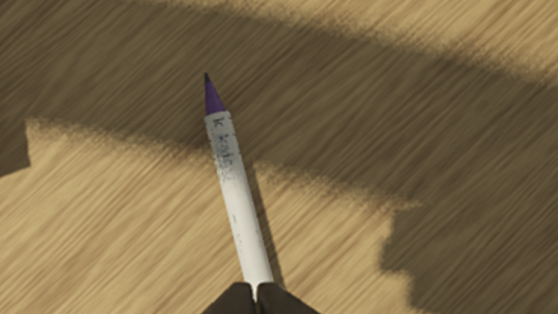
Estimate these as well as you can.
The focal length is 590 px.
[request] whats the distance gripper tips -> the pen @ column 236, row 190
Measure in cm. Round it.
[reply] It's 9 cm.
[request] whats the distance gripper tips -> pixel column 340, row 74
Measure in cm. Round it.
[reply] It's 13 cm.
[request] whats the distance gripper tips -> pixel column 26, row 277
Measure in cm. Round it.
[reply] It's 13 cm.
